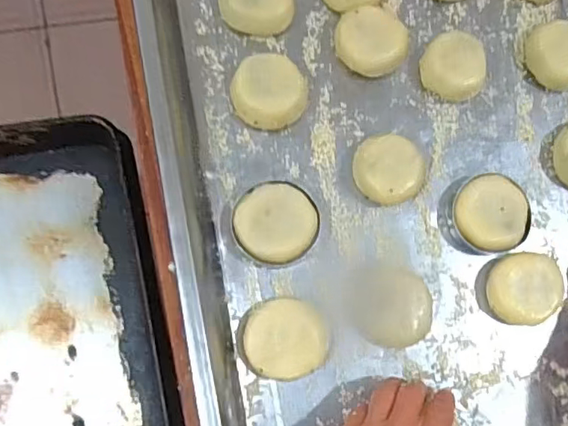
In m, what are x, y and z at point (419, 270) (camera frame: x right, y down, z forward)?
(0.107, 0.045, 0.408)

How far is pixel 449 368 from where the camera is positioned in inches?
15.63

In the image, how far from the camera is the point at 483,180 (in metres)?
0.41

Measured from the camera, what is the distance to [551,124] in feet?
1.42

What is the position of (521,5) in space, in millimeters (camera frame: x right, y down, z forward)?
(206, -180, 450)

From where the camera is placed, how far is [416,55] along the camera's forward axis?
0.45 metres

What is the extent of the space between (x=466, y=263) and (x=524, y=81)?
6.63 inches

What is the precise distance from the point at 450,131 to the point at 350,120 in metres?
0.08

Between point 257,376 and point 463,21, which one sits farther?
point 463,21

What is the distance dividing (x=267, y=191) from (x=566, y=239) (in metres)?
0.25

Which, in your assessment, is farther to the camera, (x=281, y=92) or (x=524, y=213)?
(x=281, y=92)

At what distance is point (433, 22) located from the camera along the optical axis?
0.45 metres

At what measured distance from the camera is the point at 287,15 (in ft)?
1.47

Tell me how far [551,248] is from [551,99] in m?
0.13

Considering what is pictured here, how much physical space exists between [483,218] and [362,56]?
16.0 centimetres

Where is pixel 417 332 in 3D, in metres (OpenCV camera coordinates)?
(0.105, 0.093, 0.402)

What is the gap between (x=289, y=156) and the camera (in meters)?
0.43

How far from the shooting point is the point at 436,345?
15.72 inches

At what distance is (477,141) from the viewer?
43.0 cm
